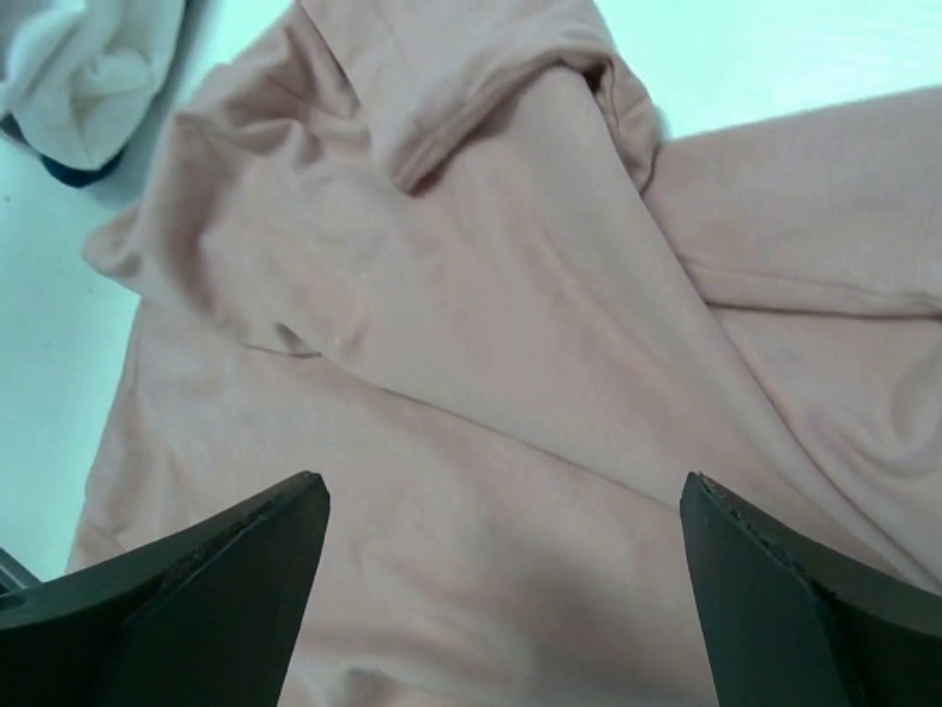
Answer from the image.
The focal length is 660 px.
Question: In which direction and by how much should the end effector translate sideways to align with the pink cloth at <499, 389>? Use mm. Just the number. Count right as positive.
Answer: -5

Question: how far is the pink cloth at <499, 389> in front of gripper along the direction its pointing
Use mm. Just the number.
Answer: 73

Question: Looking at the gripper, is the white shirt at <75, 76> off to its left or its right?
Answer: left

Question: Forward gap along the tool axis between gripper tips and the white shirt at <75, 76>? Use mm. Just the number.
Answer: 219

